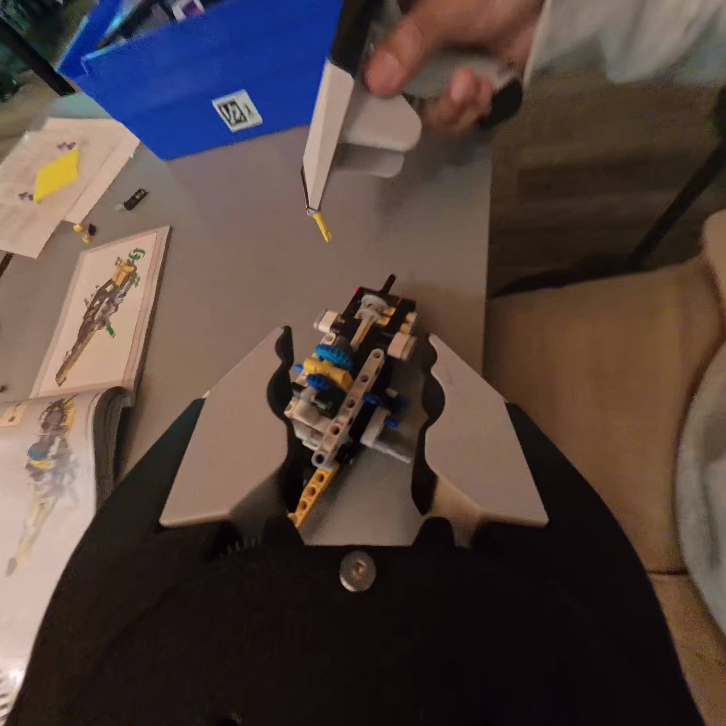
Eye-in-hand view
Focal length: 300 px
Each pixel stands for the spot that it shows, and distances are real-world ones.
The point at (254, 344) and the point at (453, 73) sit about 223 millimetres from each other.
The z-distance from the camera to the point at (81, 16) is 2960 millimetres.
Of the point at (329, 77) and the point at (254, 344), the lower depth value goes to the point at (329, 77).
